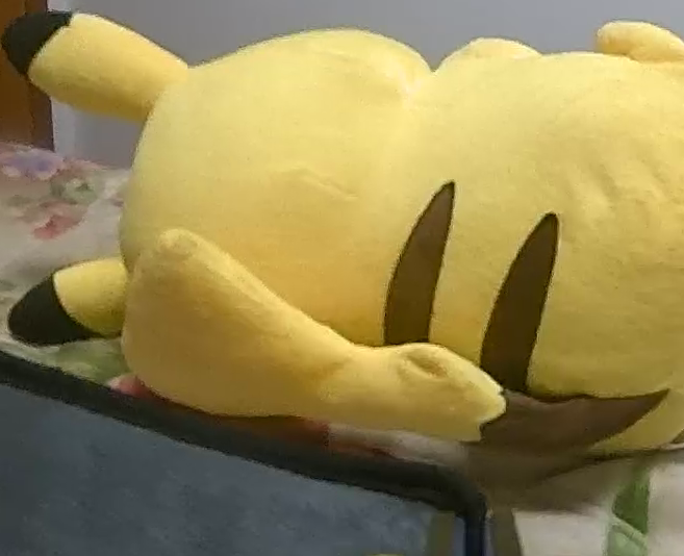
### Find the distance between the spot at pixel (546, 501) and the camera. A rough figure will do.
The spot at pixel (546, 501) sits about 40 cm away.

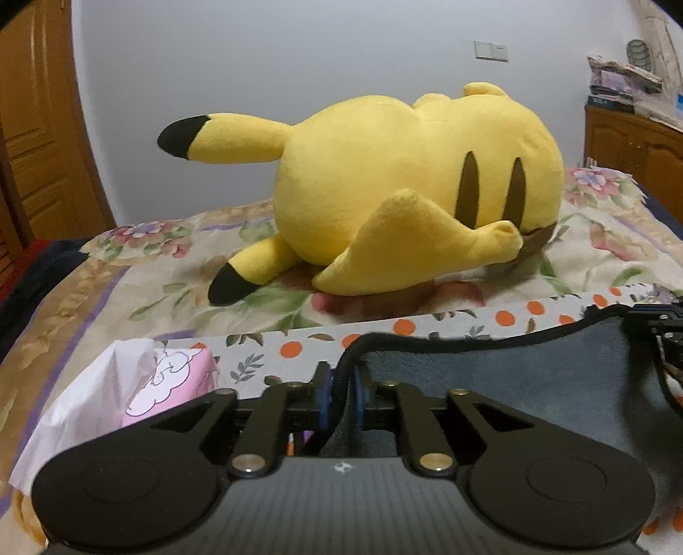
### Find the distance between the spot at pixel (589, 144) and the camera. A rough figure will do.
The spot at pixel (589, 144) sits about 118 cm away.

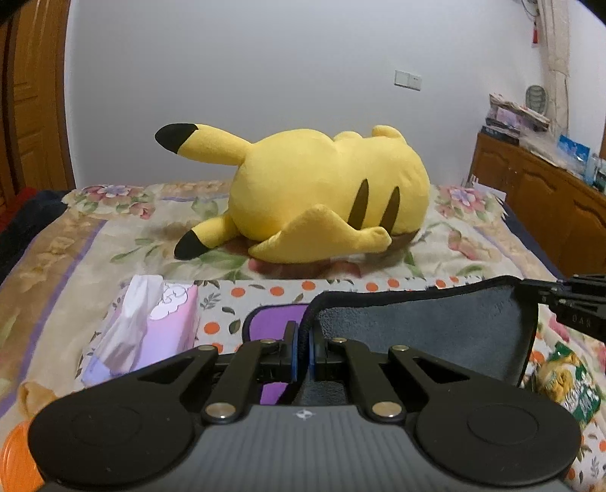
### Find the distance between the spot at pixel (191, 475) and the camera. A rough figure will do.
The spot at pixel (191, 475) sits about 4 cm away.

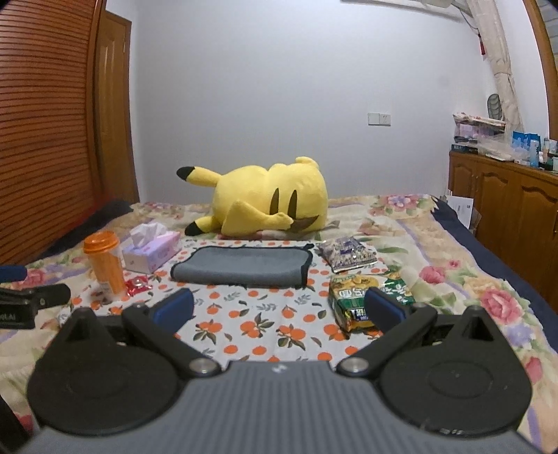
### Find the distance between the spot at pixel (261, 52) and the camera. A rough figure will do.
The spot at pixel (261, 52) sits about 158 cm away.

